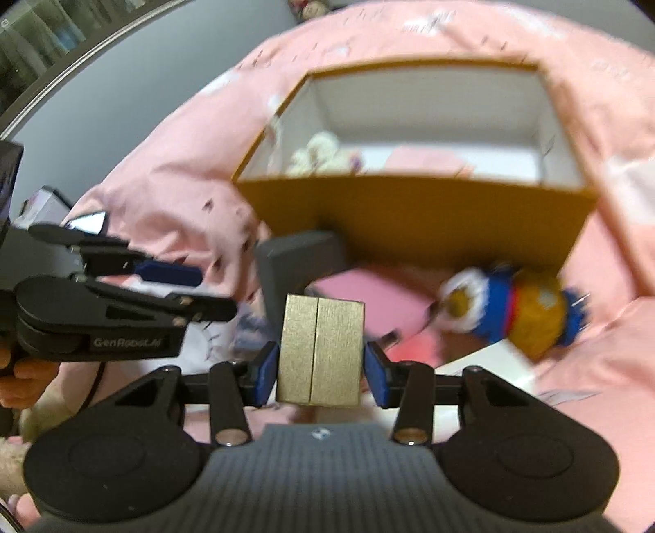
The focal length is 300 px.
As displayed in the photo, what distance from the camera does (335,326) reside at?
0.135m

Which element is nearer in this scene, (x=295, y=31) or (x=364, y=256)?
(x=364, y=256)

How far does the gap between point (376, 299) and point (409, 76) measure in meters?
0.278

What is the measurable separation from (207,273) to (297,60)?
67.3 centimetres

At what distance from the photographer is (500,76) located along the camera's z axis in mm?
257

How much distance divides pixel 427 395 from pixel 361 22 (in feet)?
3.469

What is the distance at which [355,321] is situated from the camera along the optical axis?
0.136 meters

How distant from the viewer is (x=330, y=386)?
126 millimetres

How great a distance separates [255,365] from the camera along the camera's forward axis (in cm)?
10.3

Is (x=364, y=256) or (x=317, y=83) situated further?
(x=317, y=83)

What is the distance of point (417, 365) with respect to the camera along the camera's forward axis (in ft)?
0.315

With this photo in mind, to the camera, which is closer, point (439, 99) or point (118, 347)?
point (118, 347)

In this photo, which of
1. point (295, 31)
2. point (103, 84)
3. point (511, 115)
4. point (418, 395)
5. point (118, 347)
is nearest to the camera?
point (418, 395)

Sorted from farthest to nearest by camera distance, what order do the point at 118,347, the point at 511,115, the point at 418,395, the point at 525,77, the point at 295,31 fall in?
the point at 295,31
the point at 511,115
the point at 525,77
the point at 118,347
the point at 418,395

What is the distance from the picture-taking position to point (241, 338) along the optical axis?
0.849 feet

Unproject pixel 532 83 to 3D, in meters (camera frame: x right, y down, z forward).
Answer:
(0.245, -0.226, 0.242)

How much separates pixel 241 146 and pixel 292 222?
0.495ft

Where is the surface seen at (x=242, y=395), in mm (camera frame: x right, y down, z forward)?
(-26, 38, 91)

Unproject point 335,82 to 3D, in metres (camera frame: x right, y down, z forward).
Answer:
(0.016, -0.258, 0.350)

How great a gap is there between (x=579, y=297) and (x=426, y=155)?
0.691ft

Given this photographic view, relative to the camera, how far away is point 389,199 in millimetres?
223

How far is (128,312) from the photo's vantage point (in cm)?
12.4

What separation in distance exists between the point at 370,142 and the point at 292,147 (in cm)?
12.1
